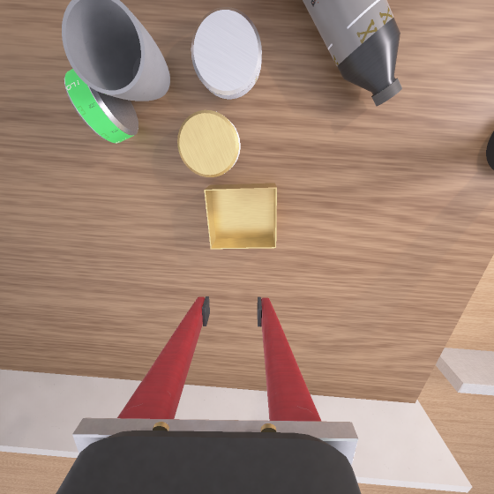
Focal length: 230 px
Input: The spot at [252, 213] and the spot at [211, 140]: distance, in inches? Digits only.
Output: 5
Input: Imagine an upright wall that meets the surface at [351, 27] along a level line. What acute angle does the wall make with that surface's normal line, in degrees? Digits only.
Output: 31
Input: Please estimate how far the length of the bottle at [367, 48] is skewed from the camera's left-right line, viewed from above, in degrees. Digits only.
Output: 52
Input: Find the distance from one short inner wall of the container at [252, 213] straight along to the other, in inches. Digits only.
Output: 4
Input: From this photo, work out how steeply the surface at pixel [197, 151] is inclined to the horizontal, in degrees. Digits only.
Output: 0
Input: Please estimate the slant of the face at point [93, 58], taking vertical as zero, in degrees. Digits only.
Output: 4
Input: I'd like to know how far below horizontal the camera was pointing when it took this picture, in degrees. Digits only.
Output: 67
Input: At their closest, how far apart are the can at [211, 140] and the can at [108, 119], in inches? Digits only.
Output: 2
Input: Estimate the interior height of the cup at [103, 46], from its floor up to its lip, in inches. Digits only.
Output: 4
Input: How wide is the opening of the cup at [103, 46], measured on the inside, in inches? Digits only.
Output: 3
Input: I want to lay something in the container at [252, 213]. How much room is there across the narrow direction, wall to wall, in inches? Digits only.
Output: 4
